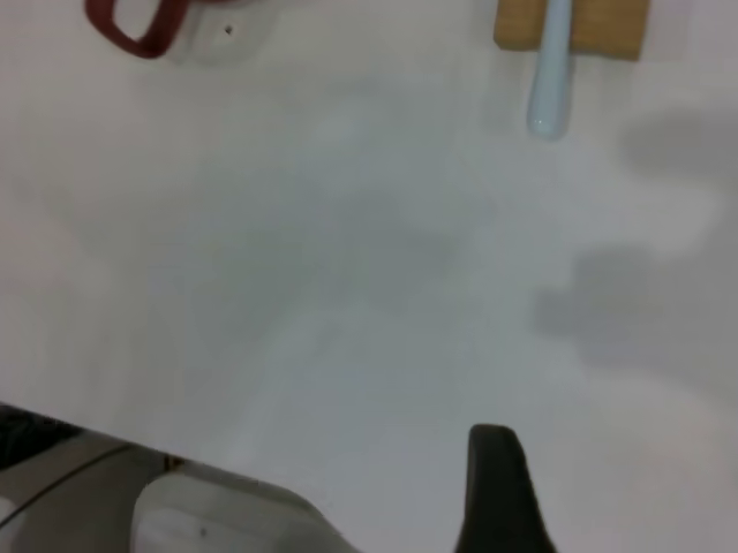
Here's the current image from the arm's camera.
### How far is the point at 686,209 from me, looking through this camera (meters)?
0.326 m

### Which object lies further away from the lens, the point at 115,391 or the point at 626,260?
the point at 115,391

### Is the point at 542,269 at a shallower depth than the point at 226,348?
yes

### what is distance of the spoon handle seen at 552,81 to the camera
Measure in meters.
0.324 m

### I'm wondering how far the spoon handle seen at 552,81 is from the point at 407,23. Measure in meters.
0.084 m

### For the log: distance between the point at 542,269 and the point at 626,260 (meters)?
0.039 m

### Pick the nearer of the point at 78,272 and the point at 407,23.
the point at 407,23

